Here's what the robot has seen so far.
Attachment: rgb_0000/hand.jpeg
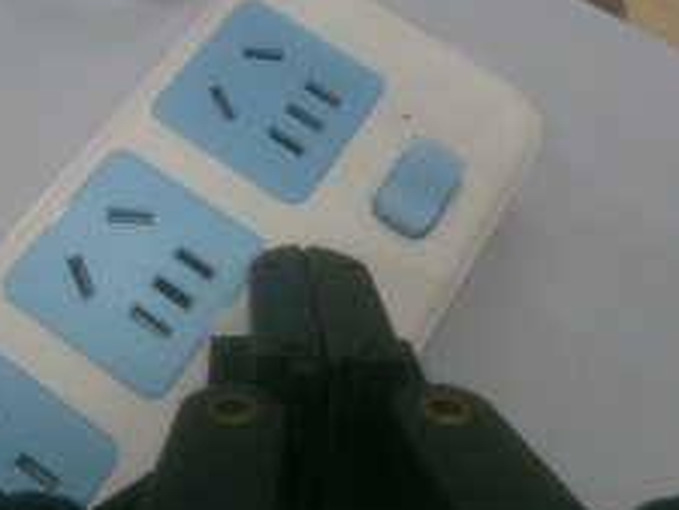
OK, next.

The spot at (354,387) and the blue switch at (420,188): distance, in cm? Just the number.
5.7
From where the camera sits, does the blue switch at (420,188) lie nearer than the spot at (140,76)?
yes
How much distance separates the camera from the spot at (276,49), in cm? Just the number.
13.0
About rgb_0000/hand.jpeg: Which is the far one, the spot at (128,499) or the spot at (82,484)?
spot at (82,484)
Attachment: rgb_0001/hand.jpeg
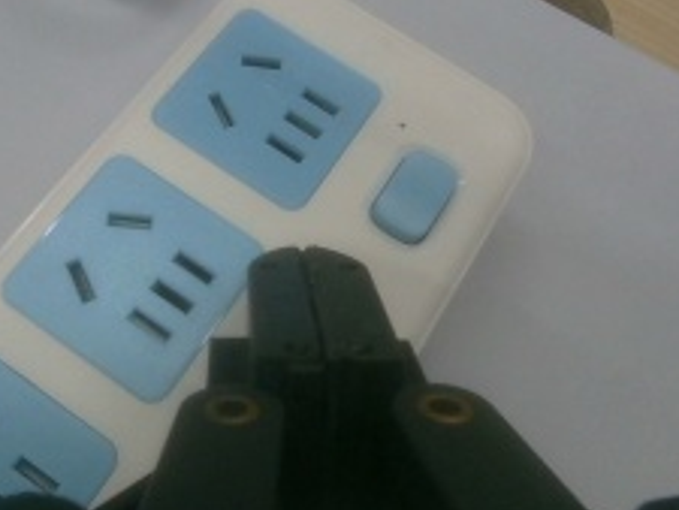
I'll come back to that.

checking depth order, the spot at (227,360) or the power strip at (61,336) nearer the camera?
spot at (227,360)
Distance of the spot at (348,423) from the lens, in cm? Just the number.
7.7
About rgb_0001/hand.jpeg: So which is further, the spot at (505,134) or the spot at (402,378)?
spot at (505,134)
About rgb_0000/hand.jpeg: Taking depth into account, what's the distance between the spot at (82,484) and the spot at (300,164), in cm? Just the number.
6.7
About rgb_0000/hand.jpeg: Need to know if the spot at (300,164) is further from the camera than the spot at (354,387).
yes
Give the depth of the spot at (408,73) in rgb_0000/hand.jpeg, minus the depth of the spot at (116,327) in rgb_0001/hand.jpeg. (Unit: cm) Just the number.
2.7
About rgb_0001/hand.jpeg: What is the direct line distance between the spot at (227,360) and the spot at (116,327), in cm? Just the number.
3.3
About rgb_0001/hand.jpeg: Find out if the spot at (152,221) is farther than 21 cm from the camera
no
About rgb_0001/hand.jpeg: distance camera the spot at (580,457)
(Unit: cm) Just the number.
14.9
